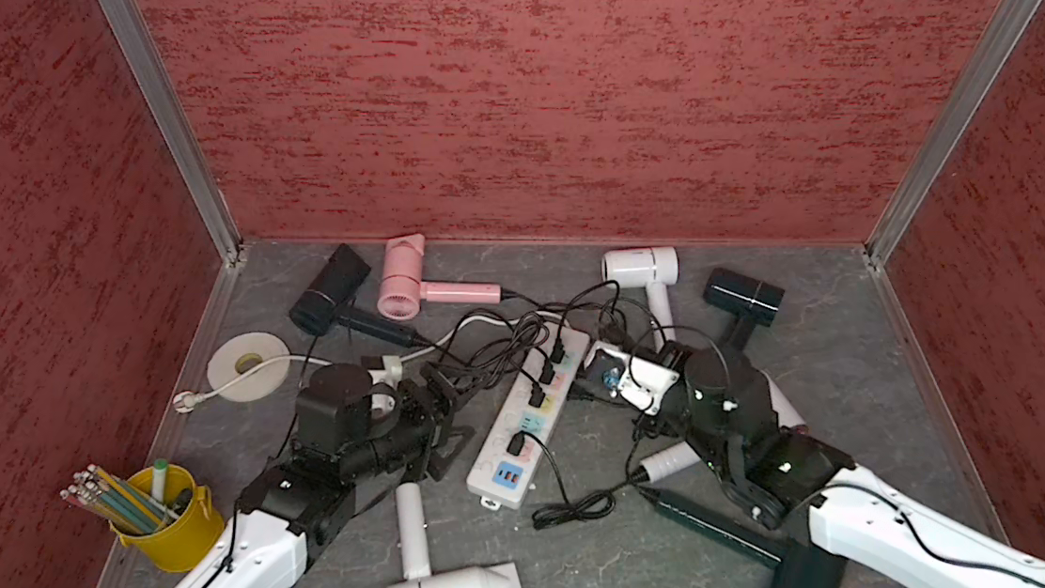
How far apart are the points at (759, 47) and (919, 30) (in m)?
0.221
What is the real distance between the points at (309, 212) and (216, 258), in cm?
20.3
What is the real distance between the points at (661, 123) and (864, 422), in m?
0.545
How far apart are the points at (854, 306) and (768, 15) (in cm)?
51.3
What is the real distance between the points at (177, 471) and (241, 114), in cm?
55.2
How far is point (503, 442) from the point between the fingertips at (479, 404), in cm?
17.6
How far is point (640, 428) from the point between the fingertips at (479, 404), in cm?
19.0
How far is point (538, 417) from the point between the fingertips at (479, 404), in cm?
20.6
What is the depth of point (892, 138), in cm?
109.1
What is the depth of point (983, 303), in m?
1.000
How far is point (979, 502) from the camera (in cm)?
97.6
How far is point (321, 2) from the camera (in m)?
0.917
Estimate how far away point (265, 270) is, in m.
1.201
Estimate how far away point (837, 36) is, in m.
0.956
